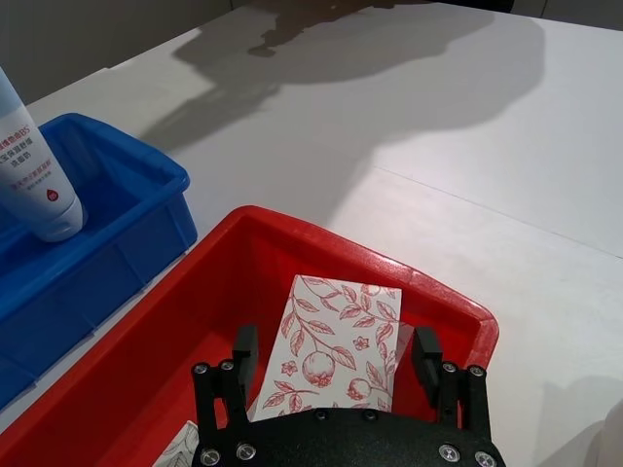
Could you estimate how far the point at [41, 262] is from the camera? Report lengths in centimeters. 33.4 centimetres
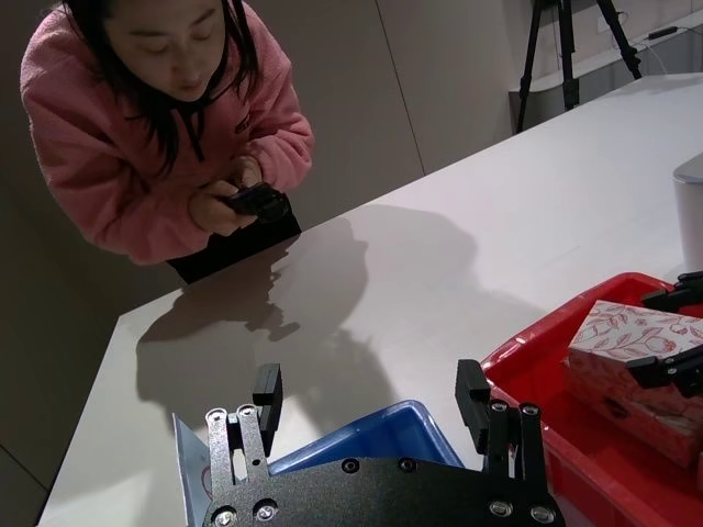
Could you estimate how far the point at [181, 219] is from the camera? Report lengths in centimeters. 64.8 centimetres
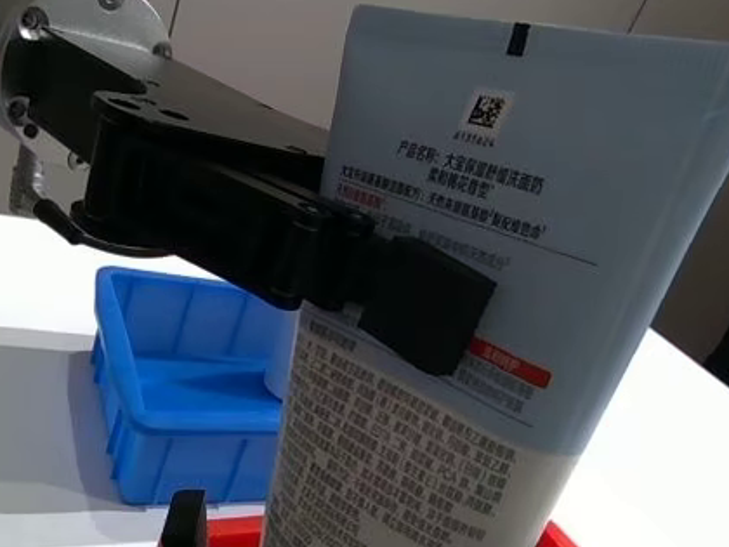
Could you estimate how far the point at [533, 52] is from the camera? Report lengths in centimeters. 12.0 centimetres
